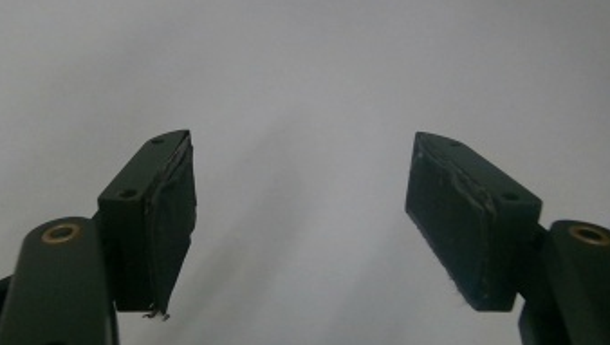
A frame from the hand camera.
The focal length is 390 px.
Taking the spot at pixel (x=80, y=235) as the reference, how far behind it is the spot at pixel (x=264, y=275) in depth?
Answer: 0.082 m
From where this photo was taken, how far away is the spot at pixel (x=305, y=0)?
Answer: 0.199 m
Range to the spot at pixel (x=522, y=87)?
Answer: 0.212 m
Looking at this photo, what's the depth of the spot at pixel (x=60, y=203)?
Answer: 0.145 m
Estimate how far from the lens the spot at pixel (x=203, y=309) is.
Answer: 0.145 m
is the spot at pixel (x=208, y=2) closer than 0.09 m to the camera
(yes/no)
Answer: No
